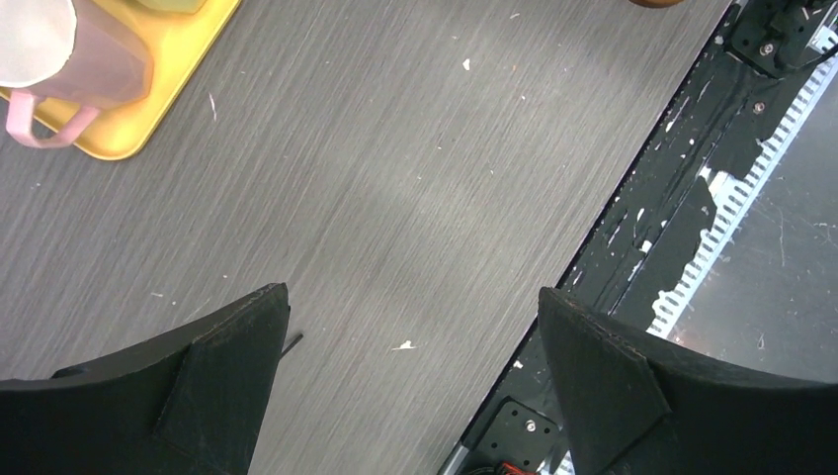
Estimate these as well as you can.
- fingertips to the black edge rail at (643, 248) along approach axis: 0.191 metres
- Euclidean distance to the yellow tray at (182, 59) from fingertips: 0.367 metres
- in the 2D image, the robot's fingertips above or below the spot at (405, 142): below
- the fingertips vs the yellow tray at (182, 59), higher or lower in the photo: lower
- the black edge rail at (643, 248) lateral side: right
